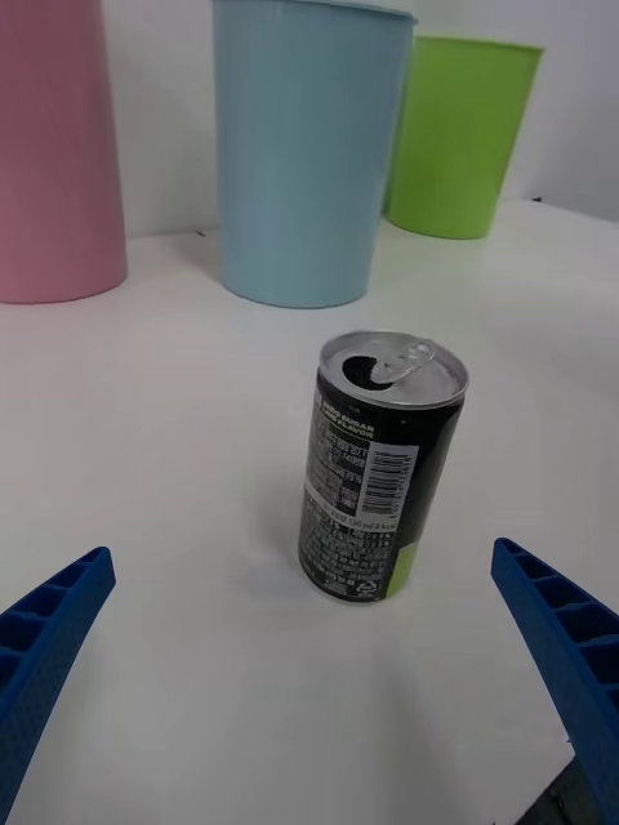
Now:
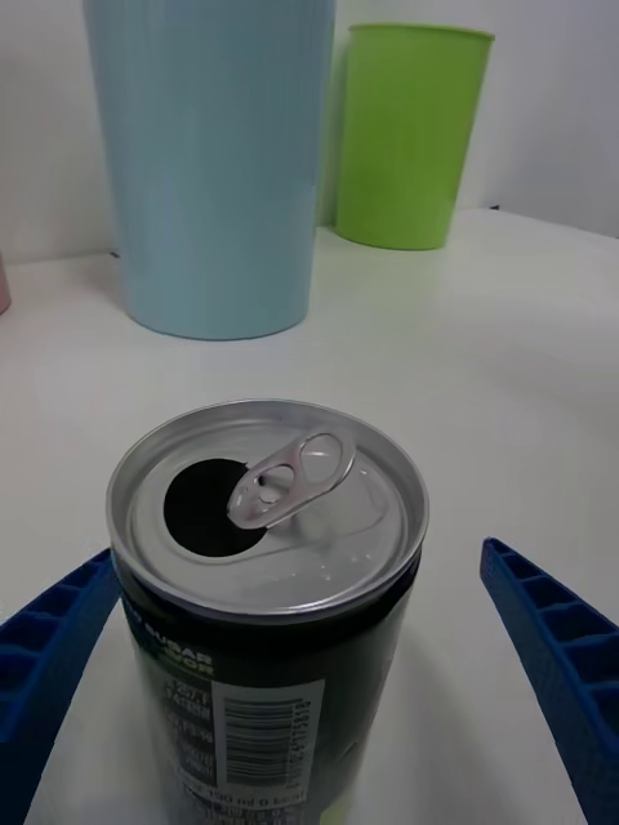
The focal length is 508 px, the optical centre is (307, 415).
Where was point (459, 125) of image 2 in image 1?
[508, 128]
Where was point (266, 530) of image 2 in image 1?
[391, 384]
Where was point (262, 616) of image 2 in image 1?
[398, 407]
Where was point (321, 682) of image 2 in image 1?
[417, 447]
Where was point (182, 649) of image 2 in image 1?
[360, 424]
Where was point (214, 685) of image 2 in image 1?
[371, 444]
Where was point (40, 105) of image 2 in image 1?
[155, 108]
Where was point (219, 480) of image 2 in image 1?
[364, 364]
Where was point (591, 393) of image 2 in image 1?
[599, 364]
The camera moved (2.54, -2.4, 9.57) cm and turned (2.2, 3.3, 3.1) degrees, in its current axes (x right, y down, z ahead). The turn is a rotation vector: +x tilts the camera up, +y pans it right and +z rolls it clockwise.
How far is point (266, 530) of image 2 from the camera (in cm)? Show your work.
Match in image 1: (391, 384)
Lens distortion: small
Corrected for the turn = (391, 384) rotated by (-2.2, -3.3, -3.1) degrees = (360, 400)
Parallax in y = 400 − 530 = -130 px
Pixels from centre = 400 − 415 = -15 px
Depth = (focal length × move down − pixels from centre × move ahead) ÷ parallax = (508 × (-2.4) − (-15) × 9.57) ÷ (-130) = (-1219.2 − (-143.55)) ÷ (-130) = -1075.65 ÷ (-130) = 8.3 cm
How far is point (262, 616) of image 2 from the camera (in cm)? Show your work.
Match in image 1: (398, 407)
Lens distortion: small
Corrected for the turn = (398, 407) rotated by (-2.2, -3.3, -3.1) degrees = (368, 422)
Parallax in y = 422 − 616 = -194 px
Pixels from centre = 422 − 415 = 7 px
Depth = (focal length × move down − pixels from centre × move ahead) ÷ parallax = (508 × (-2.4) − 7 × 9.57) ÷ (-194) = (-1219.2 − 66.99) ÷ (-194) = -1286.19 ÷ (-194) = 6.6 cm
